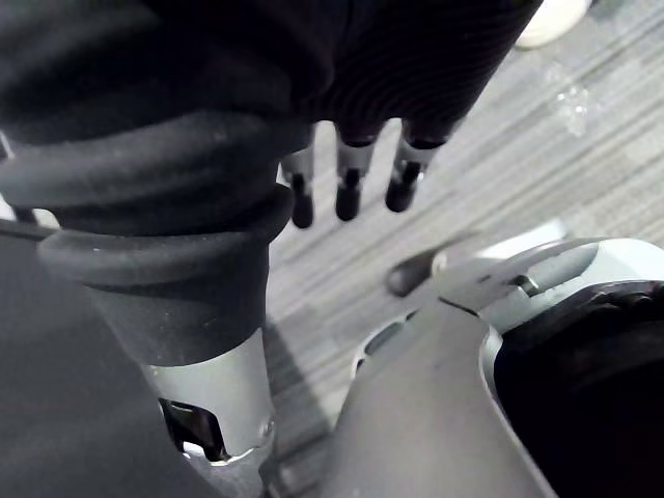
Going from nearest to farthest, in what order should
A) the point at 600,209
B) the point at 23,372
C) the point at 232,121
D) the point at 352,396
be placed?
the point at 232,121 → the point at 352,396 → the point at 23,372 → the point at 600,209

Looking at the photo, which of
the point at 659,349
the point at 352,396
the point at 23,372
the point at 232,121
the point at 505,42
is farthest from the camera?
the point at 23,372

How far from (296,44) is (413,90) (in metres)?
0.042

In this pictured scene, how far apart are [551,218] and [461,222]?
0.425ft

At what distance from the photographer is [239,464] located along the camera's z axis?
78mm

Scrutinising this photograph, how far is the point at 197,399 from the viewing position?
6.5 centimetres

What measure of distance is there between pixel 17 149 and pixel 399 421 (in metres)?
0.095

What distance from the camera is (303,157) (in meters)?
0.125

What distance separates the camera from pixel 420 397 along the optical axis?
8.8 cm

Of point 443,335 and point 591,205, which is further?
point 591,205

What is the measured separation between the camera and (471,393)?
8.5 cm

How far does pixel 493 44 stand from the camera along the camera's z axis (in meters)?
0.067

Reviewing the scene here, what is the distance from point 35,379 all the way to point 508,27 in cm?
33.2

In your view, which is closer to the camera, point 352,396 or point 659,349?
point 352,396

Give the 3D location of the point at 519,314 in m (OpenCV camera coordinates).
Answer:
(0.081, 0.023, 0.130)

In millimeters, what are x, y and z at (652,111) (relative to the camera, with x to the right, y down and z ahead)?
(486, -219, 453)

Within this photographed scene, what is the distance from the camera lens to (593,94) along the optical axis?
1.576ft

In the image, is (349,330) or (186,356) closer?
(186,356)

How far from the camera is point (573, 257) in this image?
12.6 centimetres

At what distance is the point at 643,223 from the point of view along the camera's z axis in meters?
0.452

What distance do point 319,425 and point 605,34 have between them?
81.2 cm

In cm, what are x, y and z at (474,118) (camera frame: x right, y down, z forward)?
(25.7, -24.0, 53.7)

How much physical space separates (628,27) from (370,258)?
0.537m
